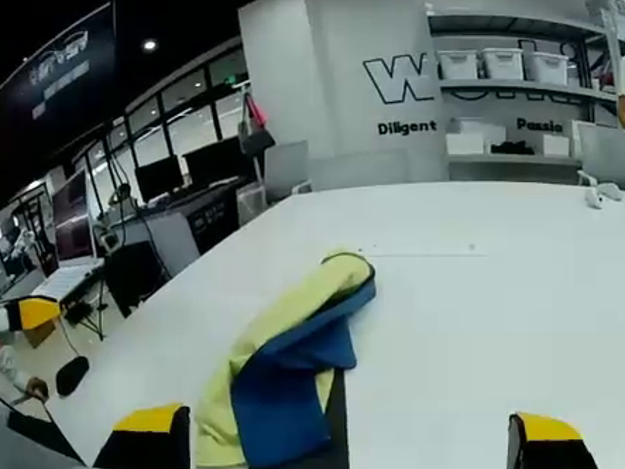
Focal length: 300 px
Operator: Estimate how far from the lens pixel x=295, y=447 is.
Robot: Roughly 23 centimetres from the viewpoint.
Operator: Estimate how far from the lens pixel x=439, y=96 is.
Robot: Roughly 178 centimetres from the viewpoint.
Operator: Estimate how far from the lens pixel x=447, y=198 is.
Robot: Roughly 84 centimetres from the viewpoint.
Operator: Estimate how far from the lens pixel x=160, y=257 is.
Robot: Roughly 239 centimetres from the viewpoint.
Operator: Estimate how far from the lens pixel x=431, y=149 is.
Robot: Roughly 251 centimetres from the viewpoint.
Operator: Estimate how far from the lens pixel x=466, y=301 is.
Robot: Roughly 38 centimetres from the viewpoint.
